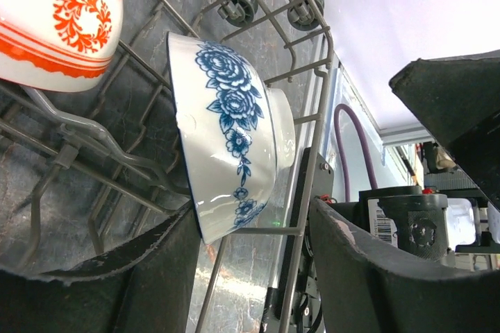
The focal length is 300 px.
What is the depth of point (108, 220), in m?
0.176
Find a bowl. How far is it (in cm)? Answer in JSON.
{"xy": [235, 117], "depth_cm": 12.5}
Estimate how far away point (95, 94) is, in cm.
17.8
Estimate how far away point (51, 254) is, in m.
0.152
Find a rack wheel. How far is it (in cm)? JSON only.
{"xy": [302, 17], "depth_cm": 24.5}
